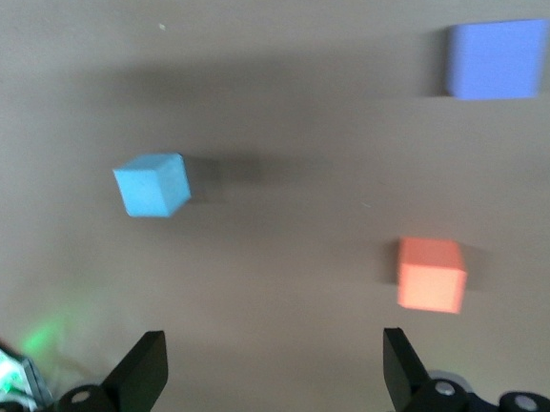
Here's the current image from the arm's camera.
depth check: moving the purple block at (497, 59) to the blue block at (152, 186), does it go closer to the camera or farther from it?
Farther.
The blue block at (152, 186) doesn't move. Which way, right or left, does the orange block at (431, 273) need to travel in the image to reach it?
Left.
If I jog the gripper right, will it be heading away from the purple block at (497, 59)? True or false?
False.
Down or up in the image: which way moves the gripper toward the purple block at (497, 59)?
Up.
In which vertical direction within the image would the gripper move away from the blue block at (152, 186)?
Down.
